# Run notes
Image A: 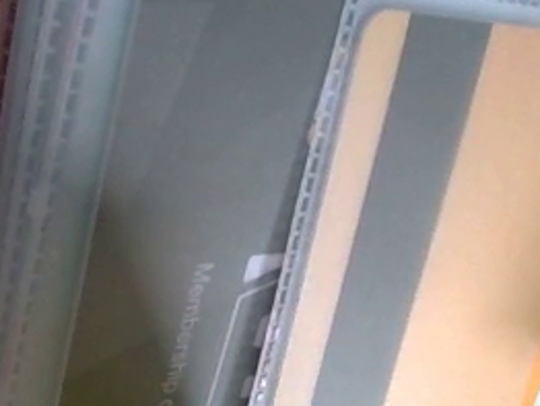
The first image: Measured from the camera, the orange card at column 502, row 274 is 110 millimetres away.
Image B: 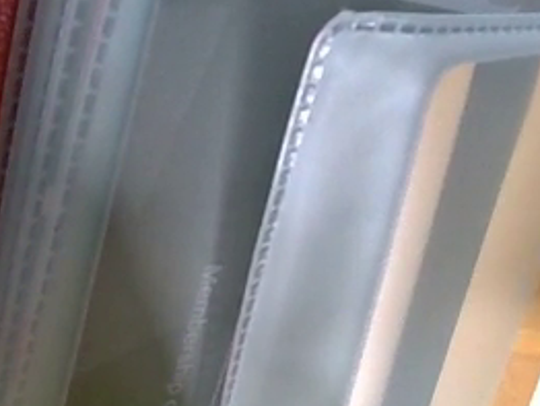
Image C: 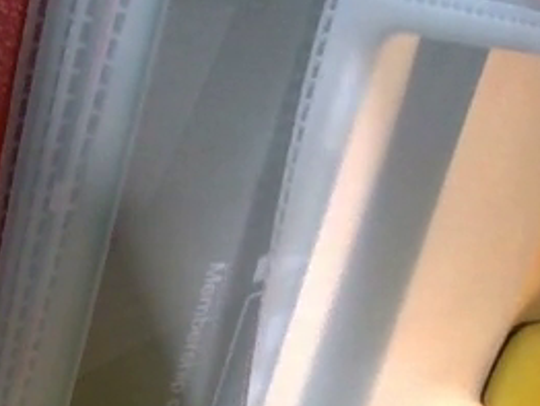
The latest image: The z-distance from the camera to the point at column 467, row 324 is 112 millimetres.
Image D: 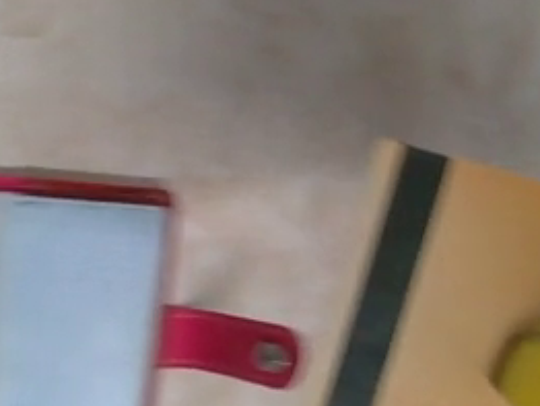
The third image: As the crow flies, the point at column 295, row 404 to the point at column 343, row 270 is 17 millimetres.
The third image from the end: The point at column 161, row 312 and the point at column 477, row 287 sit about 47 millimetres from each other.
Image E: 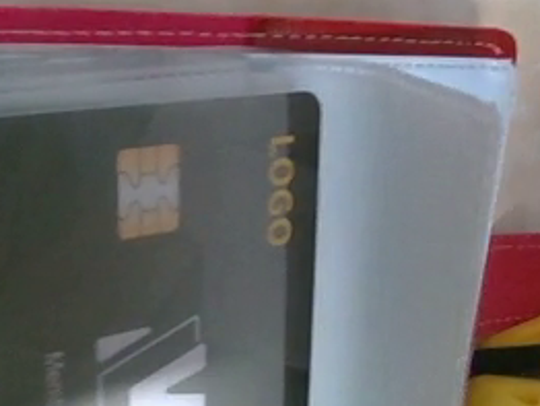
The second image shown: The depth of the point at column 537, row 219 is 109 millimetres.
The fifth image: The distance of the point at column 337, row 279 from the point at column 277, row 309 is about 13 millimetres.
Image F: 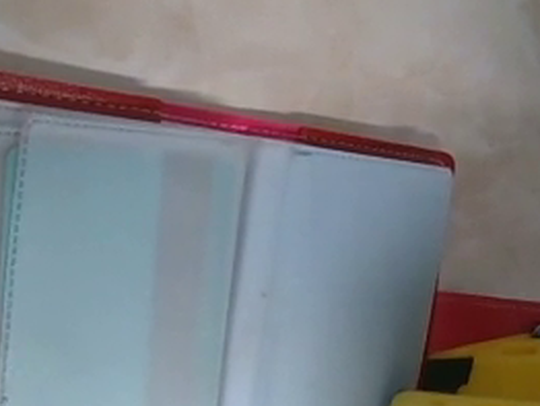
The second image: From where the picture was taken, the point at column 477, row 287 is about 106 millimetres away.
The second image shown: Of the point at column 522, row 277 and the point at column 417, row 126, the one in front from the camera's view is the point at column 417, row 126.
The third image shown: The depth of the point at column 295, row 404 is 95 millimetres.
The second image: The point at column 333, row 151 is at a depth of 81 millimetres.
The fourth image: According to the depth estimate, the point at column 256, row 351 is 264 millimetres from the camera.
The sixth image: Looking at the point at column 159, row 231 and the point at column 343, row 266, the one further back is the point at column 343, row 266.
